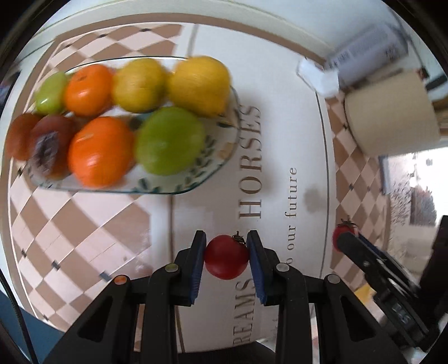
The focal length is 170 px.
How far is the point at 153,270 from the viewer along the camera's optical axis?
0.16 metres

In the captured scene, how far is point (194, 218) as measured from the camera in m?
0.18

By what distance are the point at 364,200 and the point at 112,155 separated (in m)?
0.41

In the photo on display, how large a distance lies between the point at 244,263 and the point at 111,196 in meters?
0.15

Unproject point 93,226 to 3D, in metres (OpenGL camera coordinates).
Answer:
(-0.144, -0.040, -0.144)

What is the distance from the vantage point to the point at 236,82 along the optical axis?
19.8 centimetres

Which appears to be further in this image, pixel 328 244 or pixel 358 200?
pixel 358 200

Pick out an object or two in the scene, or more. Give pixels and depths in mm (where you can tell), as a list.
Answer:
- holder (392, 123)
- mat (294, 140): 218 mm
- glass dish (224, 157)
- tomato (225, 256): 101 mm

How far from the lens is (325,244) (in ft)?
0.75

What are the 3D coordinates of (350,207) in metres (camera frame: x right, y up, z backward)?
(0.231, -0.032, -0.252)

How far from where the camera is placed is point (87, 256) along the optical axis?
138 mm

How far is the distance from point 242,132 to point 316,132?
0.13 meters

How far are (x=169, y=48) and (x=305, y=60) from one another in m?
0.24

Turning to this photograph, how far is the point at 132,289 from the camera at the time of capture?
0.06 metres

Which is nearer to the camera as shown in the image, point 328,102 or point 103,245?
point 103,245

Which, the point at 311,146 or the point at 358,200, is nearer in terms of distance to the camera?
the point at 311,146

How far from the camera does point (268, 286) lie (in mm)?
69

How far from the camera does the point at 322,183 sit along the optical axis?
230mm
